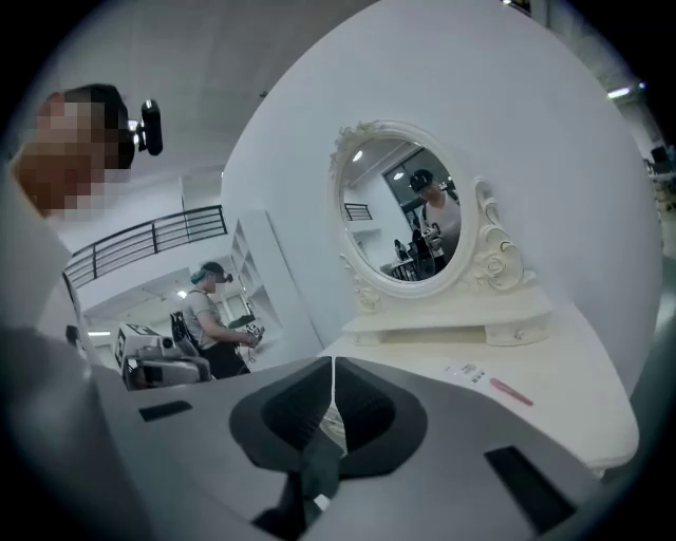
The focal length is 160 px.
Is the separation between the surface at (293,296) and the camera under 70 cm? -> No
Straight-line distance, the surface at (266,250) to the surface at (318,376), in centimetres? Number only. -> 130.4
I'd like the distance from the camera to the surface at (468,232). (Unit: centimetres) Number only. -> 36.5
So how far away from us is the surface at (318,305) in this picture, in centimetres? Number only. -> 118.0
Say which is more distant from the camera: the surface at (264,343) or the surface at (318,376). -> surface at (264,343)
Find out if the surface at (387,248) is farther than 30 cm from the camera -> Yes
